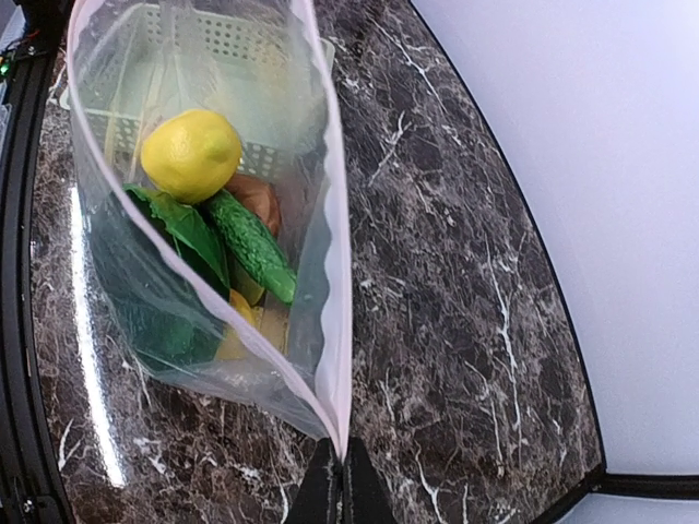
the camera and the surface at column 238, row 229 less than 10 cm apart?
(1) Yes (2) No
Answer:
(2)
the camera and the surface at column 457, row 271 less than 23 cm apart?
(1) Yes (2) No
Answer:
(2)
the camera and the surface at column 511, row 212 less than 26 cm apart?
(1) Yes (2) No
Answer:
(2)
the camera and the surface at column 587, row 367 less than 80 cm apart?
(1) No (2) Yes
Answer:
(2)
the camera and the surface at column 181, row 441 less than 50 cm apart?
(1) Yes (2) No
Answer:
(1)
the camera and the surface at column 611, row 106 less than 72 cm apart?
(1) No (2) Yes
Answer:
(2)
